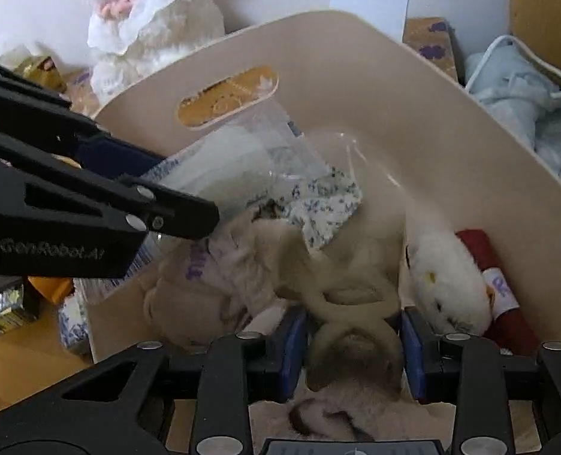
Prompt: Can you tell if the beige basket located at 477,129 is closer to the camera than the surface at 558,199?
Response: nope

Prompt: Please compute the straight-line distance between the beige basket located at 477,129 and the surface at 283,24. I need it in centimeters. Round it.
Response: ~16 cm

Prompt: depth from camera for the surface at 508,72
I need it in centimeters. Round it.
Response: ~38 cm

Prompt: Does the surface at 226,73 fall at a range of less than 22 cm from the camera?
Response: nope

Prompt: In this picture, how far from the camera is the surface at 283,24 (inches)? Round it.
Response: ~12 in

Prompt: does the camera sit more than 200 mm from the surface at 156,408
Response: nope

